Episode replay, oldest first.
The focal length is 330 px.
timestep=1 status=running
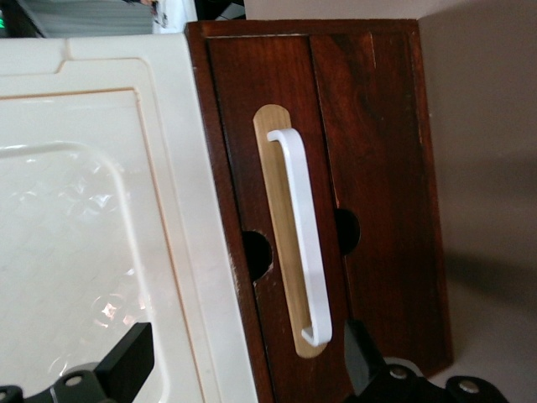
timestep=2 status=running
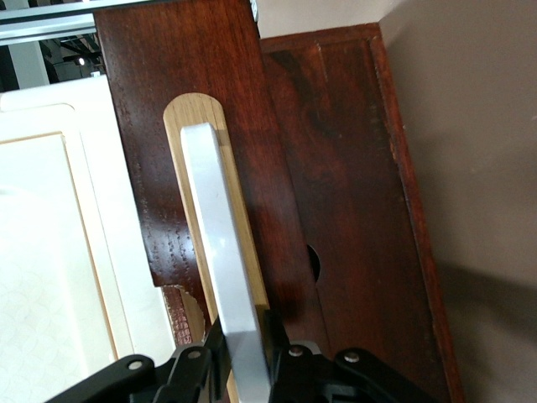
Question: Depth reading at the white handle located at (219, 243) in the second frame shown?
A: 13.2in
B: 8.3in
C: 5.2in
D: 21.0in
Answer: C

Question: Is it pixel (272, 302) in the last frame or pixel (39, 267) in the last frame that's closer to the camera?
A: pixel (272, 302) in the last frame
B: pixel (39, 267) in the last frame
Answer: A

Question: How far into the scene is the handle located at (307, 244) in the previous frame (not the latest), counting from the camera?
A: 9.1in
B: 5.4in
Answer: A

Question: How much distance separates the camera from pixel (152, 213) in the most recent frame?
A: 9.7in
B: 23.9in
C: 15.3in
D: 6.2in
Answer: D

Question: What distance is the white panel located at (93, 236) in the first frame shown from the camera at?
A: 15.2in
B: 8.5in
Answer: B

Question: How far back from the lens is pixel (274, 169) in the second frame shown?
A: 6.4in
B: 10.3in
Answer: A

